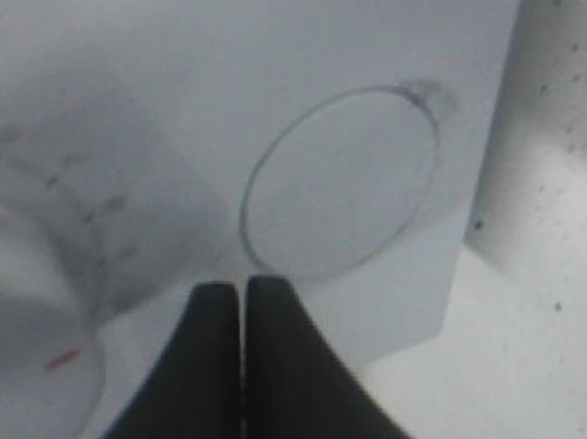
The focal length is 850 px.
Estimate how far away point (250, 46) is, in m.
0.10
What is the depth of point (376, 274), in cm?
13.6
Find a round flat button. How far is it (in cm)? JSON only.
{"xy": [341, 184], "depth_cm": 12.0}
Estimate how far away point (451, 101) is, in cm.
12.1
